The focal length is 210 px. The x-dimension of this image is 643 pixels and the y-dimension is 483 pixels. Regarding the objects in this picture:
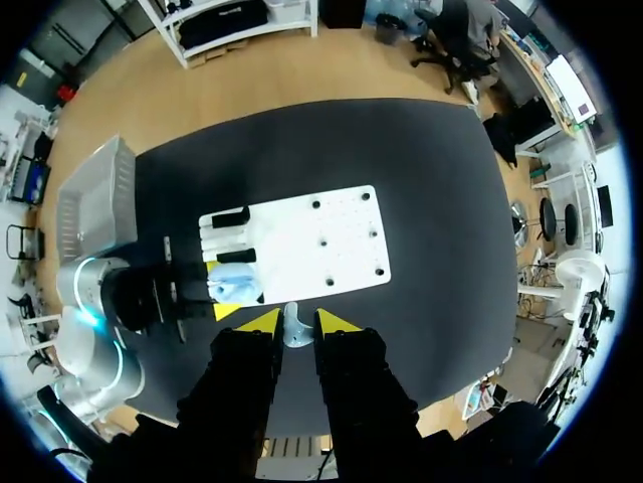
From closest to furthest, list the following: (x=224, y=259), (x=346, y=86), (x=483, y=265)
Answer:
(x=224, y=259)
(x=483, y=265)
(x=346, y=86)

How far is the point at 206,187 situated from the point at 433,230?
1.347 feet

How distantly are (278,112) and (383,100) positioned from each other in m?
0.21

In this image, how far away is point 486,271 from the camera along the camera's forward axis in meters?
0.33

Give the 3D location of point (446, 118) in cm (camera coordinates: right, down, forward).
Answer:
(31.5, -26.4, 35.2)

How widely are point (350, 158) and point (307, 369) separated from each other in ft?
1.22

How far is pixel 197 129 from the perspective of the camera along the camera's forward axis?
1.16m

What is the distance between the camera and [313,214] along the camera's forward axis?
0.33 metres

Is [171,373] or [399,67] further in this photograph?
[399,67]

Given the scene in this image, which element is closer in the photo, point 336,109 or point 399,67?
point 336,109

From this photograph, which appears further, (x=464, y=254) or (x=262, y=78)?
(x=262, y=78)

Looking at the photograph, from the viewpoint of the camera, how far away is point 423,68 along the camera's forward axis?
1.18 m

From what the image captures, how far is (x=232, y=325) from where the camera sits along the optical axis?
320mm

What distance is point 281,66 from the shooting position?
3.877 feet

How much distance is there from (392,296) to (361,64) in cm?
164.1

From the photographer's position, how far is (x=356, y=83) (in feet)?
3.84

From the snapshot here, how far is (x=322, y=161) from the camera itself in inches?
13.50

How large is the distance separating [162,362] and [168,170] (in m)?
0.40

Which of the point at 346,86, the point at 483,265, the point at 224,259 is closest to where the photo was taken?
the point at 224,259

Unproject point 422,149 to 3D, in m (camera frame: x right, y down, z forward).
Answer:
(0.222, -0.165, 0.345)

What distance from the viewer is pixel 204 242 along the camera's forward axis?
0.33 meters

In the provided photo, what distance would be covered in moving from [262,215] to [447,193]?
1.120 feet

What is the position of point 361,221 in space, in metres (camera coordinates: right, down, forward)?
(0.084, -0.021, 0.329)
